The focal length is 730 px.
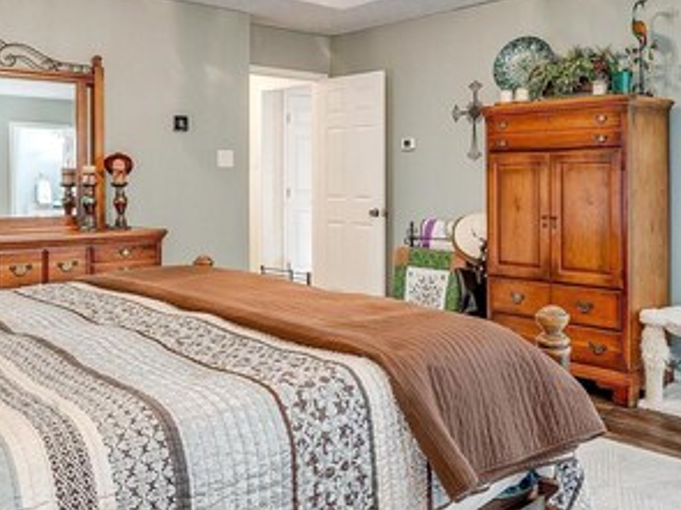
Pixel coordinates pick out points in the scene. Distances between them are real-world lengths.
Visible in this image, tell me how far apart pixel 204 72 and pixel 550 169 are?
2664mm

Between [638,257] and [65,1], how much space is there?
384cm

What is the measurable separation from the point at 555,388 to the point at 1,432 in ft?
4.13

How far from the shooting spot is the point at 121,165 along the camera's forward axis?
4906 millimetres

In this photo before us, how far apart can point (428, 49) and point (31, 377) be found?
4.46m

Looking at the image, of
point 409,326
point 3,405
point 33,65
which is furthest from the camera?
point 33,65

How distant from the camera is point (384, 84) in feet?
19.0

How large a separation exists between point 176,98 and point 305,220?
313 centimetres

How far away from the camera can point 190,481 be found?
137 cm

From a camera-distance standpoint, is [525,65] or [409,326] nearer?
[409,326]

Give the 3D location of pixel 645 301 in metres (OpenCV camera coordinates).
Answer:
(1.71, 0.26, 3.91)

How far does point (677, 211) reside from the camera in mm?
4085

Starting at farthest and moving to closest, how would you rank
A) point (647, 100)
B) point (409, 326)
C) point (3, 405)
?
point (647, 100), point (409, 326), point (3, 405)

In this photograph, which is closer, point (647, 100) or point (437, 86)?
point (647, 100)

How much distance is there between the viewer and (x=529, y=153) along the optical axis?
420 centimetres

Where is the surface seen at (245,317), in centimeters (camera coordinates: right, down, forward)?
(-25, 17, 211)

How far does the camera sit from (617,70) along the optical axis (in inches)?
158

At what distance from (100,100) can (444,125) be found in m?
2.41

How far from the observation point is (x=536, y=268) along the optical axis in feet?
13.9

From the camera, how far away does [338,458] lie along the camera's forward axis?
5.08 feet

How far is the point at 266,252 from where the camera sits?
839cm

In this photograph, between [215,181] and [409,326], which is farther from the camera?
[215,181]

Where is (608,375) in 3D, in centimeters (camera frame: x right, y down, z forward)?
(148, 65, 390)
